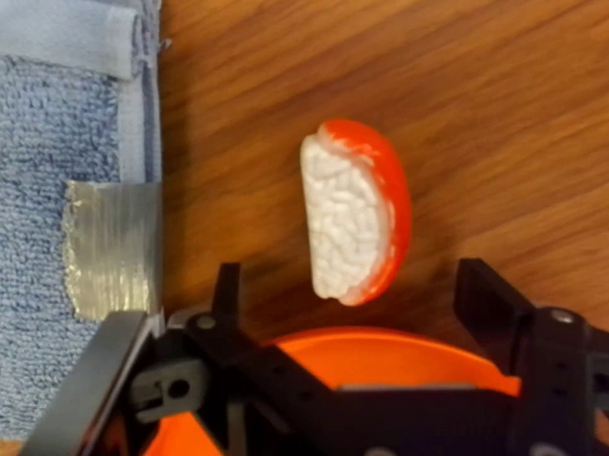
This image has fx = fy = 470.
<question>width of the plush toy at (x=342, y=218)?
A. 32 mm
B. 48 mm
C. 73 mm
D. 21 mm</question>
<answer>A</answer>
<question>Measure the plush toy at (x=342, y=218) for me, longest side.
A. 22 mm
B. 36 mm
C. 57 mm</question>
<answer>C</answer>
